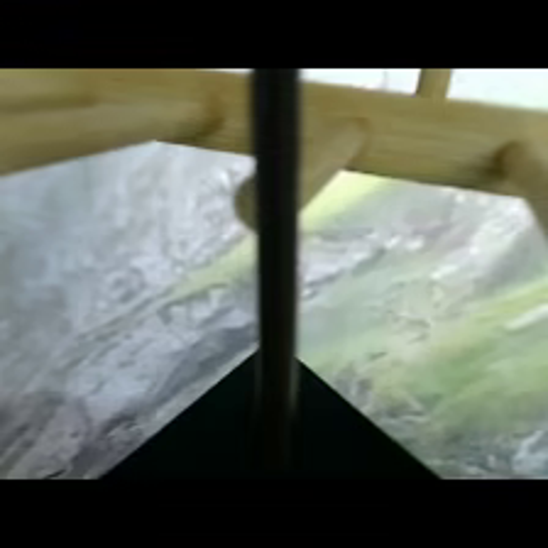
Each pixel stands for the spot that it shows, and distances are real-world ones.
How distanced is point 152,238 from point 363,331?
77 mm

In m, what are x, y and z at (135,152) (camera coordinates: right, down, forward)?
(-0.039, -0.043, 0.192)

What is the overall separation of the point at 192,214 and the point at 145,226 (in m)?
0.018

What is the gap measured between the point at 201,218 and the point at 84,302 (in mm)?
59

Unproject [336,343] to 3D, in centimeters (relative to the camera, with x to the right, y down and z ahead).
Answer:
(2.7, 2.1, 19.9)

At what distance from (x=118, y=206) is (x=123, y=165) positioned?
1.4 cm

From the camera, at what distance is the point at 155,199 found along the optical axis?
19.5 centimetres

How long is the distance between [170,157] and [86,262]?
0.052 m

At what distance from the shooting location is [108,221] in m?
0.203

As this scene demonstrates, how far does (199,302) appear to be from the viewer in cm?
20.0

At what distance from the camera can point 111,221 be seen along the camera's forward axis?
0.203 metres

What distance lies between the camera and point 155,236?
0.652 feet

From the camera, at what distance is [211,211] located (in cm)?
19.0

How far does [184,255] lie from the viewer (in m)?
0.197

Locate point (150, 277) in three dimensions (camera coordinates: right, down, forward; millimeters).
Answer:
(-36, -2, 204)

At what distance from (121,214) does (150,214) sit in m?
0.011

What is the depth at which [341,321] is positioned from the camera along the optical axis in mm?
196

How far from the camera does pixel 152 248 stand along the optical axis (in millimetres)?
200
